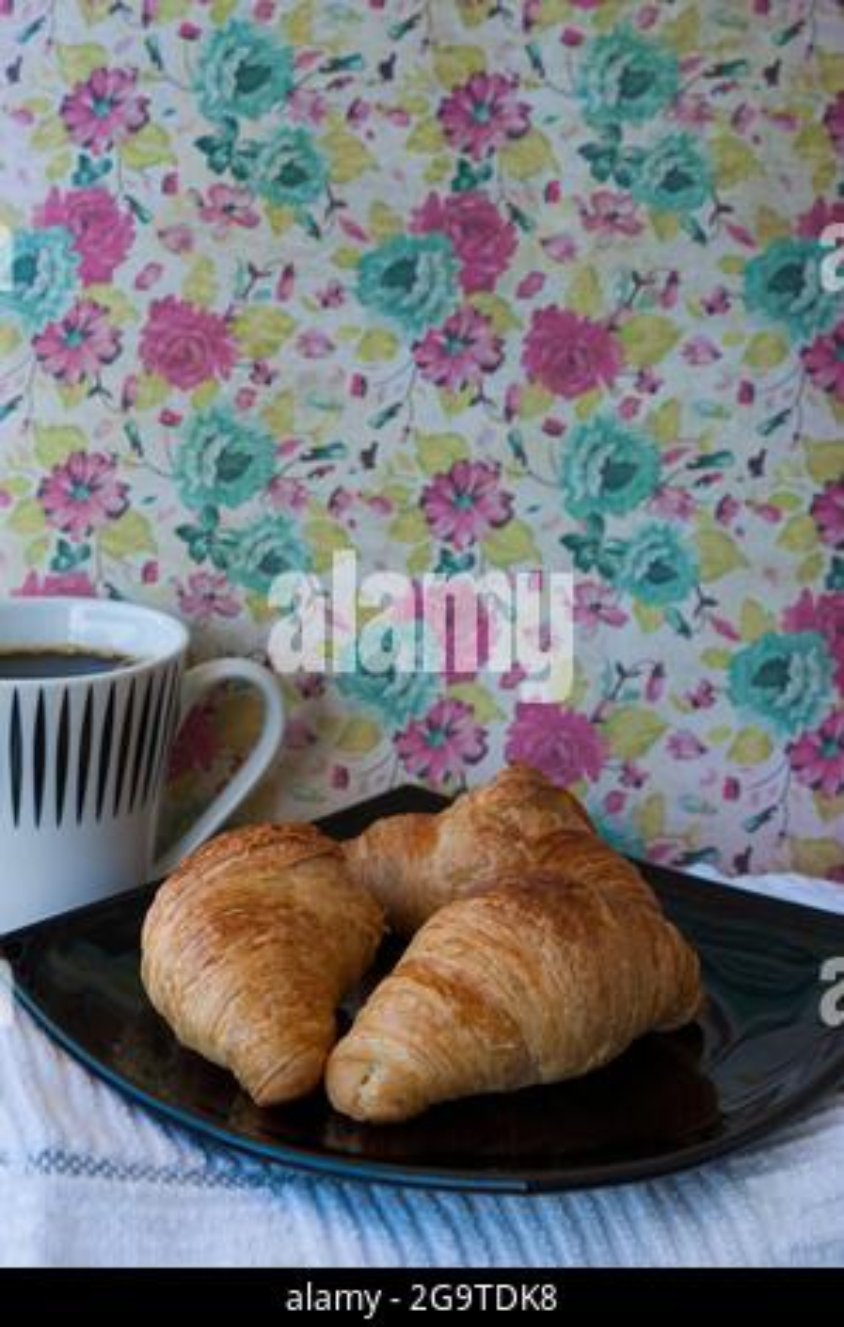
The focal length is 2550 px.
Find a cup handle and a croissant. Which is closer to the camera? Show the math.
Cup handle: at (252, 760), depth ≈ 80.7 cm
Croissant: at (515, 998), depth ≈ 64.5 cm
Depths: 64.5 < 80.7
Answer: croissant
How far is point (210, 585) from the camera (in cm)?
81.6
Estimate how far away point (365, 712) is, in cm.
83.3
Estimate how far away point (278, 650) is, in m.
0.825
